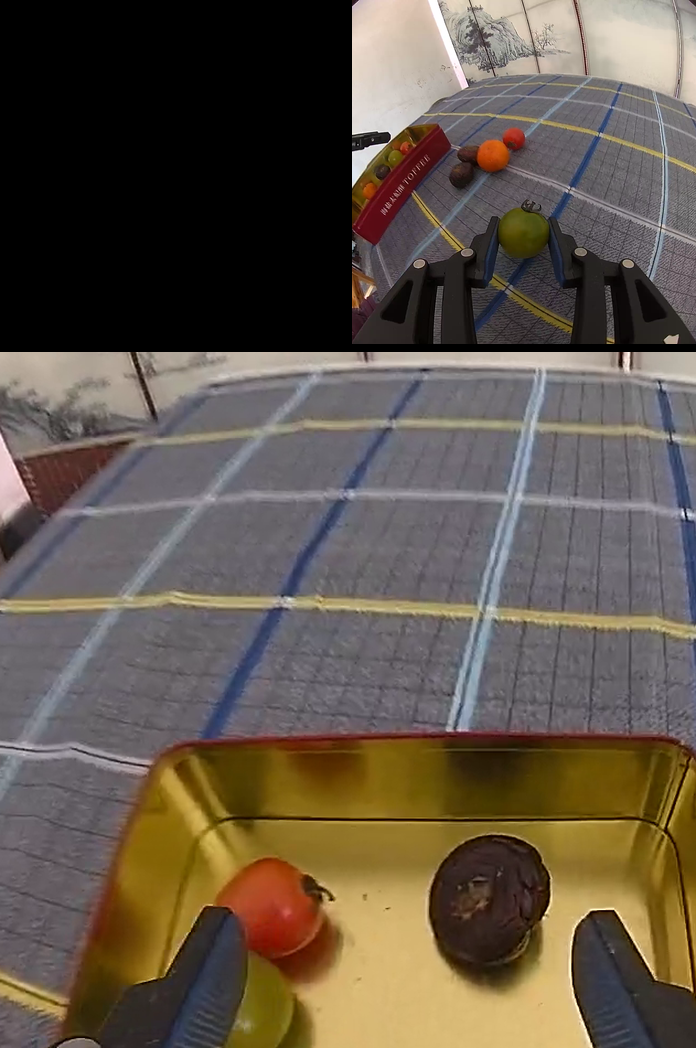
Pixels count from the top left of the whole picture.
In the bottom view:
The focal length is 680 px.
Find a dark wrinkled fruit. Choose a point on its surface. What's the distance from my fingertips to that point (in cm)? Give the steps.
Where the fingertips would meet: pixel (403, 920), depth: about 13.1 cm
Dark wrinkled fruit: pixel (488, 899), depth: about 20.0 cm
Ahead = object depth - fingertip depth = 20.0 - 13.1 = 6.9 cm
Right of the fingertips: about 2.6 cm
Down from the fingertips: about 1.2 cm
Total distance = sqrt(ahead^2 + right^2 + down^2) = sqrt(6.9^2 + 2.6^2 + 1.2^2) = 7.5 cm
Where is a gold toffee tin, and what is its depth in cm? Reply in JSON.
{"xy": [690, 792], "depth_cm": 20.1}
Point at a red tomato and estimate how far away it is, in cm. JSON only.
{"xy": [274, 908], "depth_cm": 20.6}
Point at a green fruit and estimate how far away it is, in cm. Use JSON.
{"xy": [260, 1013], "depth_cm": 18.5}
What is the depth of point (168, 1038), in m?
0.07
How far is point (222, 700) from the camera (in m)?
0.31
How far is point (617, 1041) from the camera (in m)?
0.09
